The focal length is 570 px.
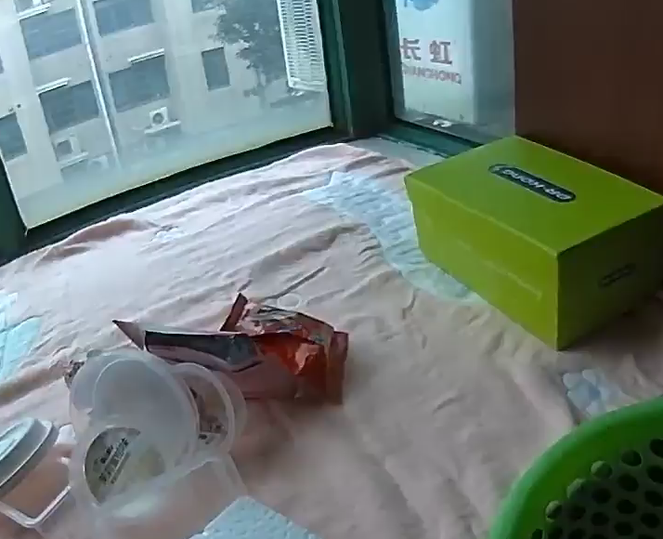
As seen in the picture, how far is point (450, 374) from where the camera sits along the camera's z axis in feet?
1.35

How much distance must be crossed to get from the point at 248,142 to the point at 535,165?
589 millimetres

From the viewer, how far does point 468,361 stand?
1.377ft

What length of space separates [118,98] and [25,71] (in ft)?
0.52

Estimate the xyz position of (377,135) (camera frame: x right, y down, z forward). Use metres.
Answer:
(0.082, -0.246, 1.024)

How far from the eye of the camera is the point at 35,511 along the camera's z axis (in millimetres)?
310

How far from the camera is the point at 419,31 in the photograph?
0.97m

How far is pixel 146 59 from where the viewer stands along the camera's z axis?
83.0cm

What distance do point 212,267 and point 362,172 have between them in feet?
1.00

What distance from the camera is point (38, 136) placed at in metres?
0.78

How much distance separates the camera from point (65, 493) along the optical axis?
316mm

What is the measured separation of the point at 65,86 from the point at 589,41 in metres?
0.70

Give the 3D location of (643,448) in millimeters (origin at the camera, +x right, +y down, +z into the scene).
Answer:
(199, 104, 312)

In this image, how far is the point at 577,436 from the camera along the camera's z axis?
30.5 centimetres

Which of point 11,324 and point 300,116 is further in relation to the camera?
point 300,116

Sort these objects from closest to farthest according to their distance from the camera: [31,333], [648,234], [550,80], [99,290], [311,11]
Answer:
[648,234] < [550,80] < [31,333] < [99,290] < [311,11]

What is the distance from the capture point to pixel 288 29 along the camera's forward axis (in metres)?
0.93

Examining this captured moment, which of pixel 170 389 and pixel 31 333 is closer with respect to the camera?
pixel 170 389

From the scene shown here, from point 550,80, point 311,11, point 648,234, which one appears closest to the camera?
point 648,234

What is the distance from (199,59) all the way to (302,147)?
0.24 metres

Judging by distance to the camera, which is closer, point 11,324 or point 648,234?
point 648,234

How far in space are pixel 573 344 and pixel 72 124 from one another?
75.5 cm

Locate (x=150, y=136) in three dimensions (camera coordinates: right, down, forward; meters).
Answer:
(-0.287, -0.225, 0.883)
